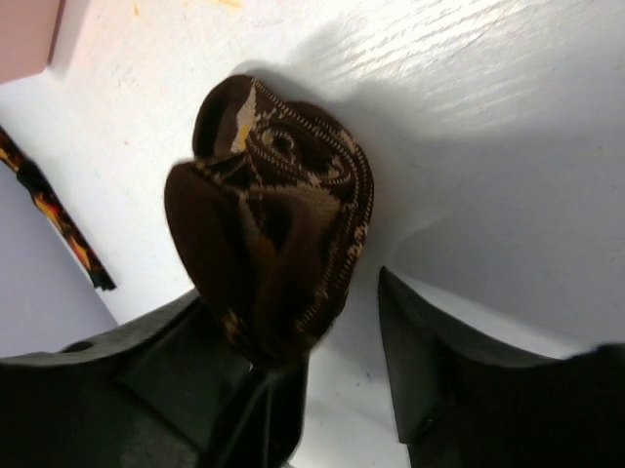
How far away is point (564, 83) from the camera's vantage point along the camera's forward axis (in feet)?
0.291

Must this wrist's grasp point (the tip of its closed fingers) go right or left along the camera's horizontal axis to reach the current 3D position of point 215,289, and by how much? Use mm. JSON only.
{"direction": "left", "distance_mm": 21}

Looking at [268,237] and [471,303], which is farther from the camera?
[471,303]

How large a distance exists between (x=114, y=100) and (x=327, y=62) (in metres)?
0.186

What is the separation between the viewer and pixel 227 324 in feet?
0.313

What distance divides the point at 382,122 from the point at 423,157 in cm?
1.8

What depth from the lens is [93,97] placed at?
27.0 cm

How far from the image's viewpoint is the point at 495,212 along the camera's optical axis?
11.6 cm

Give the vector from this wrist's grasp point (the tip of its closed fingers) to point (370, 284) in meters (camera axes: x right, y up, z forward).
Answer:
(0.028, -0.005, 0.023)

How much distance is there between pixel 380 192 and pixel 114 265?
450mm

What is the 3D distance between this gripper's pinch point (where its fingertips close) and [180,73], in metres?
0.121

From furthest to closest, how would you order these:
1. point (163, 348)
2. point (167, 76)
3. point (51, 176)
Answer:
point (51, 176) → point (167, 76) → point (163, 348)

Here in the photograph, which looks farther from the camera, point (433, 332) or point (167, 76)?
point (167, 76)

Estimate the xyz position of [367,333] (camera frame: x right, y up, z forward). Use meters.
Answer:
(0.024, -0.051, 0.193)

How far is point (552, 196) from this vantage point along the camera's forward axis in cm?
10.3

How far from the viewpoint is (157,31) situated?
0.182m

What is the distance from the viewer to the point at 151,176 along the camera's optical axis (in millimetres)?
272

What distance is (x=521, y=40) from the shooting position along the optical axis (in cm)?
9.0

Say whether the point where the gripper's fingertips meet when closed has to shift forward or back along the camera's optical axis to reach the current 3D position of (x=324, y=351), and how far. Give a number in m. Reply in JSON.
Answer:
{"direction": "forward", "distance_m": 0.083}

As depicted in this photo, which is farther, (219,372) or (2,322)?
(2,322)

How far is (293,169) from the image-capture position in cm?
11.3

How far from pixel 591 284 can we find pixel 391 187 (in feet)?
0.220

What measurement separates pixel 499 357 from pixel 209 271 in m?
0.067

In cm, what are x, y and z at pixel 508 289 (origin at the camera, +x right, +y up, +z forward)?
(6.2, -1.9, 12.6)

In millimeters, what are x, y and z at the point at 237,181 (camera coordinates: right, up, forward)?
(-23, 14, 107)

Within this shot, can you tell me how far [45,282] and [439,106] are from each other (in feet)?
2.524

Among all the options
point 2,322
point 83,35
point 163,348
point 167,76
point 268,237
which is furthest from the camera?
point 2,322
